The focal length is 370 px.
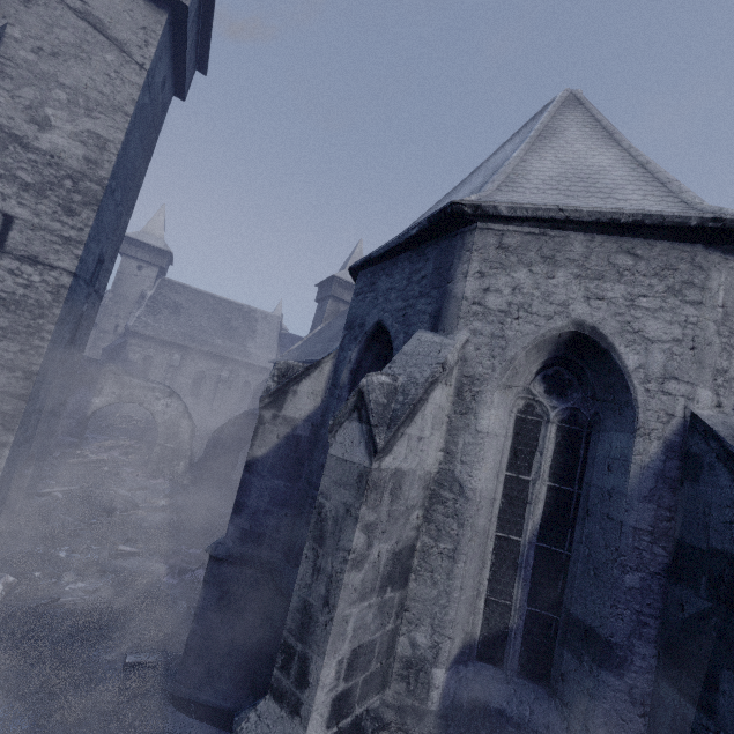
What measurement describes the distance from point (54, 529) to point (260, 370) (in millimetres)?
27864

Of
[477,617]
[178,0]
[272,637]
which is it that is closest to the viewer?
[477,617]

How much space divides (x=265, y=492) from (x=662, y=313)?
5868 millimetres

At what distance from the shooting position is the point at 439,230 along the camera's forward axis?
4.64 meters

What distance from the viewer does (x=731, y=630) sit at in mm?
2748

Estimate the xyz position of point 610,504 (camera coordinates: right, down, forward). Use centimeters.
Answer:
(237, 134, 360)

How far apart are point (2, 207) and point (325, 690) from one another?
1085 centimetres

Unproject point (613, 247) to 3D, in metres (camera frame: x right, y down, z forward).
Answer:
(2.59, -1.25, 3.89)

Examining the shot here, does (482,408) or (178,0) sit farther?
(178,0)

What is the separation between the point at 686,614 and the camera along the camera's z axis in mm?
3088

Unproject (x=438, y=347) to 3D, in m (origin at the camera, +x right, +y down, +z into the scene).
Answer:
(0.79, -0.21, 4.05)

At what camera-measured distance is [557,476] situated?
4067 mm

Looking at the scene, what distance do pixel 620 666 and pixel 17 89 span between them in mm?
13971

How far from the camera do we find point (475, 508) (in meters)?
3.78

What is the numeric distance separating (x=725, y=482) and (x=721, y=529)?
38cm

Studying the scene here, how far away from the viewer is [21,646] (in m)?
5.55

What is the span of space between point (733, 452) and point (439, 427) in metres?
2.39

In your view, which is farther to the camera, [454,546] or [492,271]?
[492,271]

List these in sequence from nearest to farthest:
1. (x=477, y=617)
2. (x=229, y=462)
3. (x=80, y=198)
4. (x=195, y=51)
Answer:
1. (x=477, y=617)
2. (x=80, y=198)
3. (x=195, y=51)
4. (x=229, y=462)

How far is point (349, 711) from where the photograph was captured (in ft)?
10.7

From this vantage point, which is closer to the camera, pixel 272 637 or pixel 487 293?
pixel 487 293

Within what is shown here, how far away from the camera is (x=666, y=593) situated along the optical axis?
10.8 ft

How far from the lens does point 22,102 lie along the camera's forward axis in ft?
26.5
